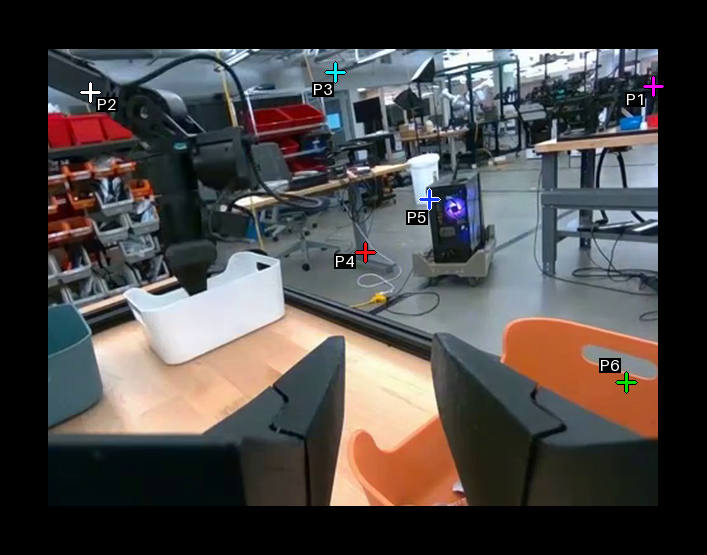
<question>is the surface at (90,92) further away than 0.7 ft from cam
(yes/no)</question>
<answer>yes</answer>
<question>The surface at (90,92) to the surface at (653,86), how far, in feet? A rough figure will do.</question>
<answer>~10 ft</answer>
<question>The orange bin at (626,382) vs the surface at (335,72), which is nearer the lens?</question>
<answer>the orange bin at (626,382)</answer>
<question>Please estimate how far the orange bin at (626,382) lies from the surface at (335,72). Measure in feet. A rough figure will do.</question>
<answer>~18 ft</answer>
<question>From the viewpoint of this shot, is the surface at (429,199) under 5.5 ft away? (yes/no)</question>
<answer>no</answer>
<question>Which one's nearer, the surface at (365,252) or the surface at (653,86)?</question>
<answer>the surface at (653,86)</answer>
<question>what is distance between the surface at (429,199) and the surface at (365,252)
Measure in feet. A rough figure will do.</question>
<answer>~3 ft</answer>
